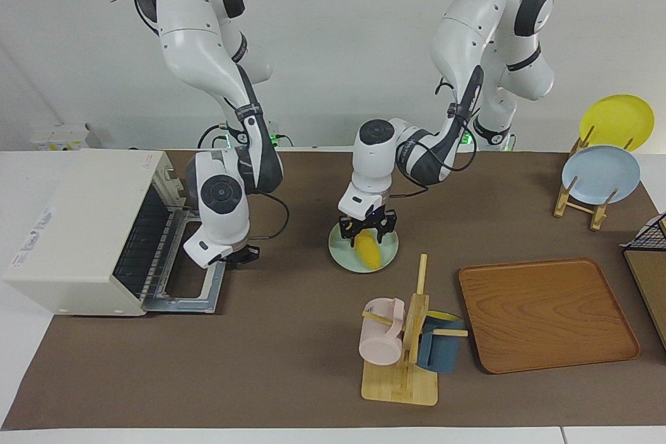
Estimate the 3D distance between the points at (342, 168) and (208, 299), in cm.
54.7
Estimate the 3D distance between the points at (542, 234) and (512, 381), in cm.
41.9
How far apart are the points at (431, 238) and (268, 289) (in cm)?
44.6
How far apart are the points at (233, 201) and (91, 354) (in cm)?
53.4
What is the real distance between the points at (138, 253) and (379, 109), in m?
1.26
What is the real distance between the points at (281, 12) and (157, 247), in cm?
102.5
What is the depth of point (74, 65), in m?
1.62
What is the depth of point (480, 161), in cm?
122.2
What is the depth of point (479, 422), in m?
0.79
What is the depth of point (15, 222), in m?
1.05
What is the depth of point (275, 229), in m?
1.07
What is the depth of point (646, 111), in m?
1.07
